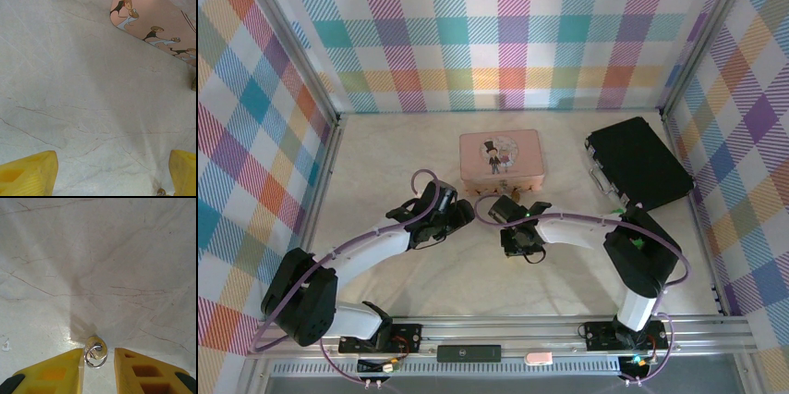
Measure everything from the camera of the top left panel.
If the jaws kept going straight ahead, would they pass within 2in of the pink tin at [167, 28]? no
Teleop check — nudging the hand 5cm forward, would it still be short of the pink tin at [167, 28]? yes
